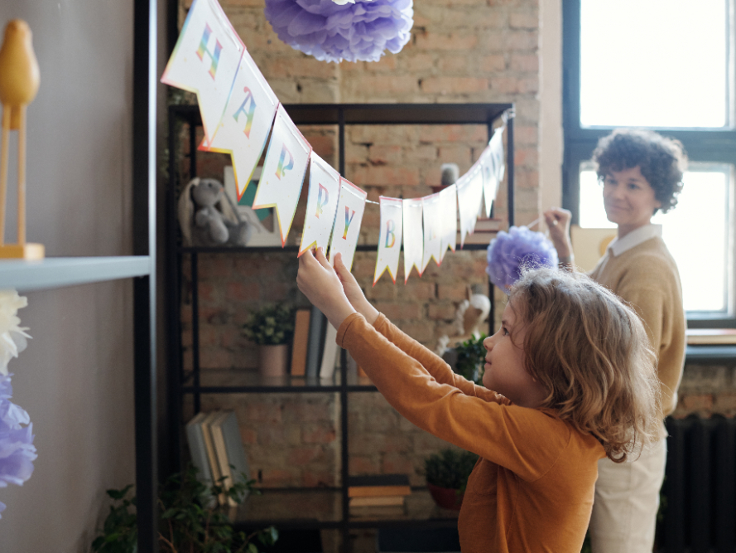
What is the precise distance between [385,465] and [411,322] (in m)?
0.59

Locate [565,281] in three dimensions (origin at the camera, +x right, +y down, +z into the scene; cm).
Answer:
(35, 1, 97)

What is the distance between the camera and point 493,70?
2.16 metres

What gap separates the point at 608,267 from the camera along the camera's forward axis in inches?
62.1

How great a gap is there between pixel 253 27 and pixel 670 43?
1810mm

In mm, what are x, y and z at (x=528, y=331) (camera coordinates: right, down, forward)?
(280, 95, 943)

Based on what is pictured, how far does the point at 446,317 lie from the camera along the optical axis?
7.15 ft

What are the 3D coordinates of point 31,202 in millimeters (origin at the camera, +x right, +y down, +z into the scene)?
(-654, -143, 1063)

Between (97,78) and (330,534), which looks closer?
(97,78)

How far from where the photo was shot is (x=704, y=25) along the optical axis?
2.40 meters

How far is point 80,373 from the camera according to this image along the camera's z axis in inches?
51.6

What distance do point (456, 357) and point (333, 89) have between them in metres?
1.12

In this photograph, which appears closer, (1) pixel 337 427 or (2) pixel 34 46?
(2) pixel 34 46

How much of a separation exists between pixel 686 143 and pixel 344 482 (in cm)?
200

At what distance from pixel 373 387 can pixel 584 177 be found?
1.33 m

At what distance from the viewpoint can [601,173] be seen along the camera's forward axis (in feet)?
5.52

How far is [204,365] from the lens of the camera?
2157 millimetres

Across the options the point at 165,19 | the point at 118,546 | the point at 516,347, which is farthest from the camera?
the point at 165,19

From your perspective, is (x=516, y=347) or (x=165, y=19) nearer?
(x=516, y=347)

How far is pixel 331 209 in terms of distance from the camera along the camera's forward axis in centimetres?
102

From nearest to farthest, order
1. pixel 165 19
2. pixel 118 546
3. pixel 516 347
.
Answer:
1. pixel 516 347
2. pixel 118 546
3. pixel 165 19

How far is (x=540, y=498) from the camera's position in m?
0.89

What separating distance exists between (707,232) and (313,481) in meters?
2.02
